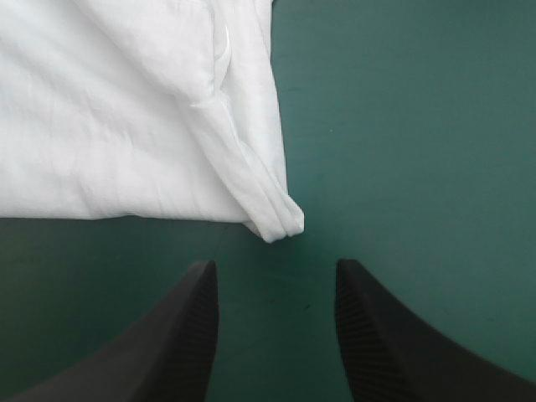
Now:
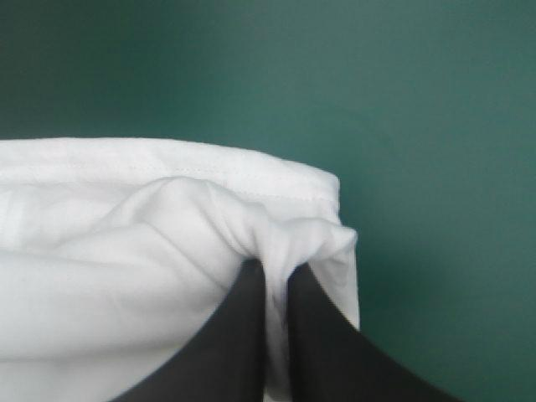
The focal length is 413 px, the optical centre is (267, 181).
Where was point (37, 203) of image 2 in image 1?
out of view
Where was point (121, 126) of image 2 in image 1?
out of view
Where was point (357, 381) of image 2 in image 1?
on the gripper
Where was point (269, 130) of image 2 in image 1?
out of view
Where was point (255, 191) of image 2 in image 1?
out of view
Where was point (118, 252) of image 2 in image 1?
out of view
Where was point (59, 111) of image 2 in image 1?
out of view
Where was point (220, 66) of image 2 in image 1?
out of view
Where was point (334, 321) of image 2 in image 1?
on the gripper
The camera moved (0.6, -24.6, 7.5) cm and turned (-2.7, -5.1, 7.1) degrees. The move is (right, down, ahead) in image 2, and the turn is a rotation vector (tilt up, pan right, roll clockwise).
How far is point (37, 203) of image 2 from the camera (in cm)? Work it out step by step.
In image 1: out of view, so can't triangulate
Estimated depth ≈ 16.2 cm
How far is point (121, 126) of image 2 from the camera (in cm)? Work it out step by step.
In image 1: out of view, so can't triangulate
Estimated depth ≈ 18.1 cm
